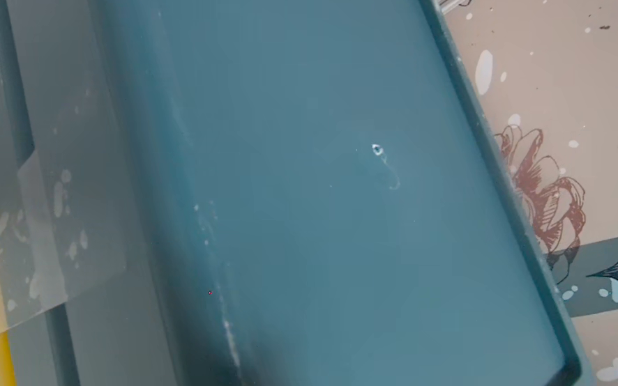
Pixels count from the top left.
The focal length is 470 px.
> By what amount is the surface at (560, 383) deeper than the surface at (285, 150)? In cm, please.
7.4 centimetres.
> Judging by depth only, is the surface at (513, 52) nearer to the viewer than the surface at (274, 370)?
No.
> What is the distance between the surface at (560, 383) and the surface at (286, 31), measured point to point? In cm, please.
17.1 centimetres.
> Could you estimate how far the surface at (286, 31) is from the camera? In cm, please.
16.0 centimetres.
